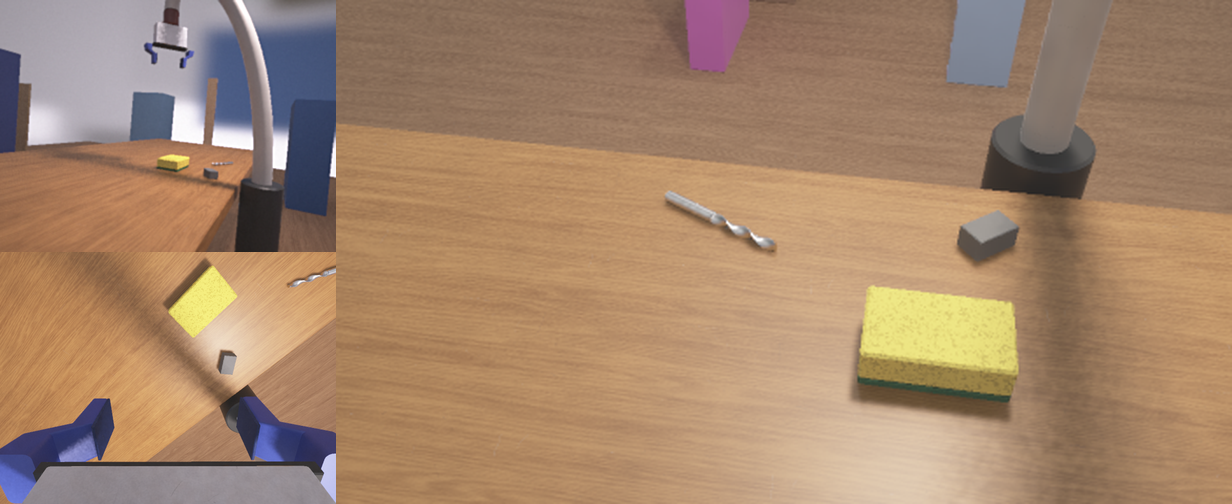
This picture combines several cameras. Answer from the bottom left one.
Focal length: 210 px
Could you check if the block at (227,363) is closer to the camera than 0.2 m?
no
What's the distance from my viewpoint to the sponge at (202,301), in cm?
34.0 cm
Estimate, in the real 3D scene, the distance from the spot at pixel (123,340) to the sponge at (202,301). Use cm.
16.4 cm
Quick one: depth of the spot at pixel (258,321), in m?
0.384 m
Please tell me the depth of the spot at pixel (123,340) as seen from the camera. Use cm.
40.1 cm
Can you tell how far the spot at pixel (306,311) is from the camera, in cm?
37.6 cm
